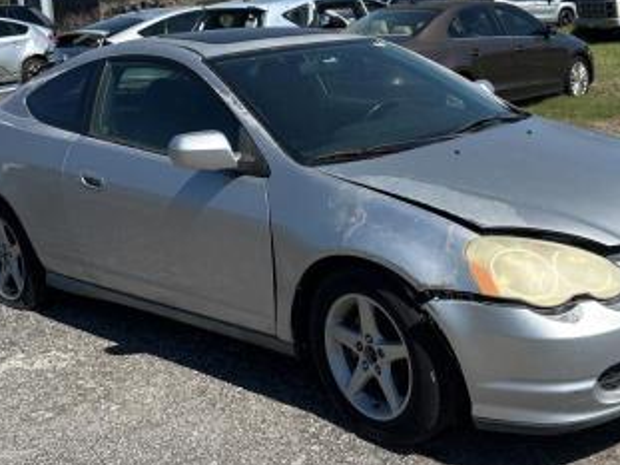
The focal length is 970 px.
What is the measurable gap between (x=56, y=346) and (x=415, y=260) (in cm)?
237

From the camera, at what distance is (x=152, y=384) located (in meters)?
4.42

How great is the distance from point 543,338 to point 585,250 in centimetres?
35

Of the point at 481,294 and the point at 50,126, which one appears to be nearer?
the point at 481,294

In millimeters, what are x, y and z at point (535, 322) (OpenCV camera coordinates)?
(717, 287, 3062)

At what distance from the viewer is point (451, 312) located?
3.20m

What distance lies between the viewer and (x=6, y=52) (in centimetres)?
1910

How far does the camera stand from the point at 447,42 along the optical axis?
38.1 feet

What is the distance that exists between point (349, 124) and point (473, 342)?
1315mm

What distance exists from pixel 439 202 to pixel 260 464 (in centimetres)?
115

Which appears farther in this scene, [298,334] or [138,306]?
[138,306]

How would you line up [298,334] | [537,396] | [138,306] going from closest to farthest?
[537,396], [298,334], [138,306]

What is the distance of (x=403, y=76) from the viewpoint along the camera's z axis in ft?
15.3

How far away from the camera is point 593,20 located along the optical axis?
22.4m

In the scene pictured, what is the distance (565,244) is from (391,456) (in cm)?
102

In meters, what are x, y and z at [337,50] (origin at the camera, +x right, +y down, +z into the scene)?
(0.14, -0.89, 4.72)

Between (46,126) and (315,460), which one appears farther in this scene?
(46,126)

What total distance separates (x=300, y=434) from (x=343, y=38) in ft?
6.78

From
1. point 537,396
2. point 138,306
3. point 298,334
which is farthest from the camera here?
point 138,306

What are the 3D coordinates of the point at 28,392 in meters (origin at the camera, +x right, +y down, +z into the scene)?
(-1.22, 0.69, 4.47)

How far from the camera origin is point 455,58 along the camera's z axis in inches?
455

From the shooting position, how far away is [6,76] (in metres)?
19.0

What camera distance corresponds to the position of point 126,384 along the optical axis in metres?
4.45
